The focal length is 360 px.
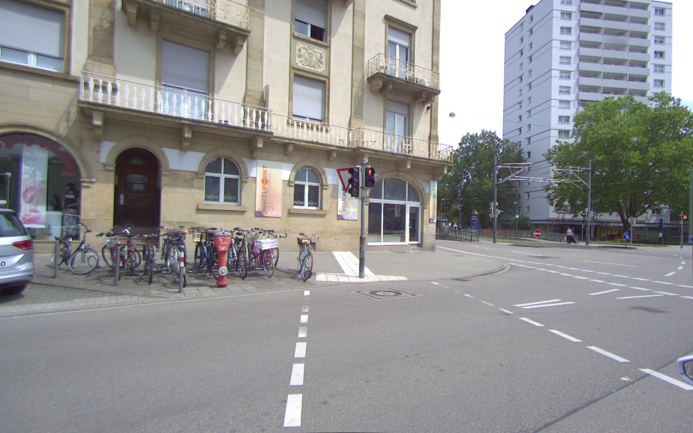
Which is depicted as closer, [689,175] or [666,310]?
[666,310]

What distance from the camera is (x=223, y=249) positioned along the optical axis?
7945 millimetres

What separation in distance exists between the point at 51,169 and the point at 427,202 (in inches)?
696

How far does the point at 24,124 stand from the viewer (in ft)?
34.7

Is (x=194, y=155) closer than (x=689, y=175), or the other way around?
(x=194, y=155)

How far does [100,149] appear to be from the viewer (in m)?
11.6

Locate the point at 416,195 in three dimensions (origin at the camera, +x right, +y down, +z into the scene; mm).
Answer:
(3691, -1245, 19559)

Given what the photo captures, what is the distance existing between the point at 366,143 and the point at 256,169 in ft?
16.6

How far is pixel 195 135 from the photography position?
13153 millimetres

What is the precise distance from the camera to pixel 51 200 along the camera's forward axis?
15.3 meters

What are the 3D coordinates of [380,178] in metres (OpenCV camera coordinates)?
(1.62, -2.00, 18.06)

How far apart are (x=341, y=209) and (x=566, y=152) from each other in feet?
180

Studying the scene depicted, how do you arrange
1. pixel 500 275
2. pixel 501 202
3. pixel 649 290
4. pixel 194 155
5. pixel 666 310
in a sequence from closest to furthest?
1. pixel 666 310
2. pixel 649 290
3. pixel 500 275
4. pixel 194 155
5. pixel 501 202

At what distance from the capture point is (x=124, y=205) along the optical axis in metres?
14.4

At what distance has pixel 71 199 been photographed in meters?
11.6

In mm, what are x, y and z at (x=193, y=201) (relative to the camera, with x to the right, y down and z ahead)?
(-5766, -631, 13162)

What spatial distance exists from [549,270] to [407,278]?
18.5ft

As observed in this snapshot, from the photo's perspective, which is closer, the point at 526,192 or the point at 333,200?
the point at 333,200

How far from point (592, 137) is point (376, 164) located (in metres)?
46.1

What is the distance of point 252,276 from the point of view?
30.3 ft

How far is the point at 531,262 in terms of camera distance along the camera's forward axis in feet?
49.2

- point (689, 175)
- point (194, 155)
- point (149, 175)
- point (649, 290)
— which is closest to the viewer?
point (649, 290)

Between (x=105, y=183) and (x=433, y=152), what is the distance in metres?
15.2
